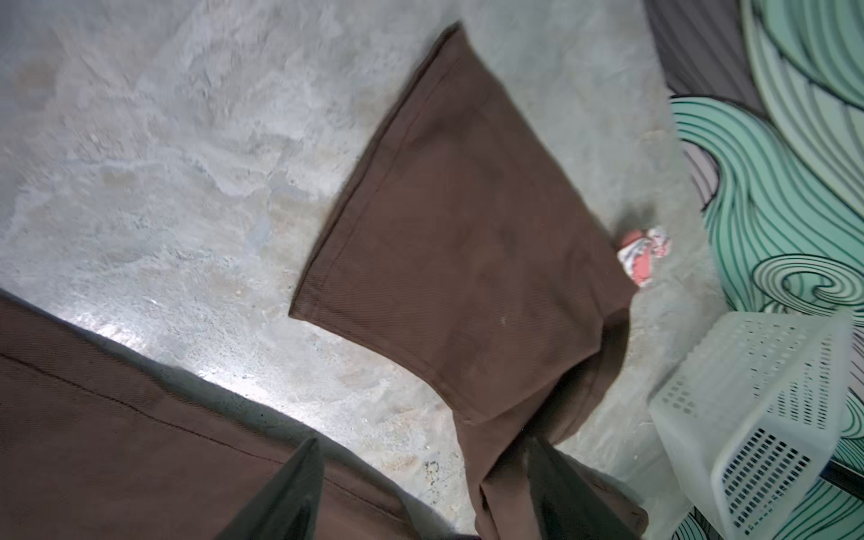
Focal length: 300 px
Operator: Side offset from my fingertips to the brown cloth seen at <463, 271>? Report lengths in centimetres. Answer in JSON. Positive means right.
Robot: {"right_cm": 3.5}
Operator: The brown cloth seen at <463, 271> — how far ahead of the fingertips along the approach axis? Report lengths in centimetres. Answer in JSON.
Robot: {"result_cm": 17.4}
